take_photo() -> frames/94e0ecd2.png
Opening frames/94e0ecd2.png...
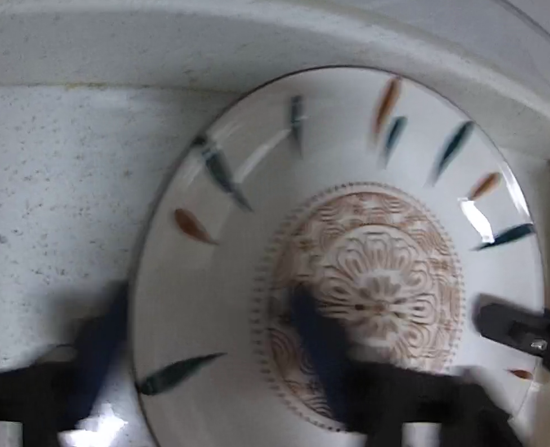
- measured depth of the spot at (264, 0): 10.0 cm
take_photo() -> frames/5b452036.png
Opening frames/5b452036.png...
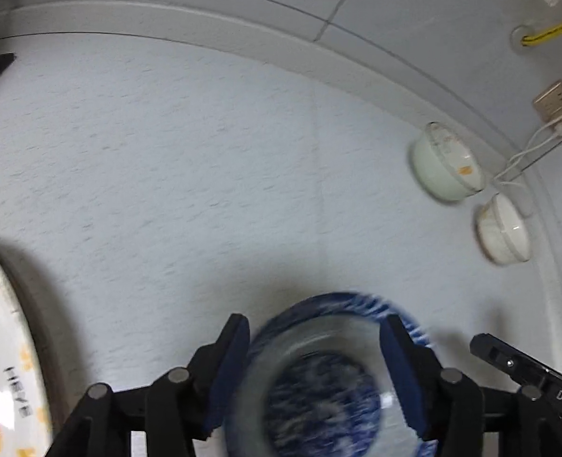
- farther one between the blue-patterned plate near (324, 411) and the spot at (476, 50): The spot at (476, 50)
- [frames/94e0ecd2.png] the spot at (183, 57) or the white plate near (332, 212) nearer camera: The spot at (183, 57)
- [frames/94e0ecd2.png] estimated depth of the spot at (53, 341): 10.8 cm
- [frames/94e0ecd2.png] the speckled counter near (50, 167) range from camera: 11.9 cm
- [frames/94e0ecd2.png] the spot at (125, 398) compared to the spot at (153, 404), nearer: The spot at (153, 404)
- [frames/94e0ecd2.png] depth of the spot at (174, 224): 10.5 cm
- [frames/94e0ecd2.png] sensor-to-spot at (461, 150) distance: 16.1 cm
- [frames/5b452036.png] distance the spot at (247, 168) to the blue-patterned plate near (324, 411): 20.9 cm
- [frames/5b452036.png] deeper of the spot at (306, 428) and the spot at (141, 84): The spot at (141, 84)
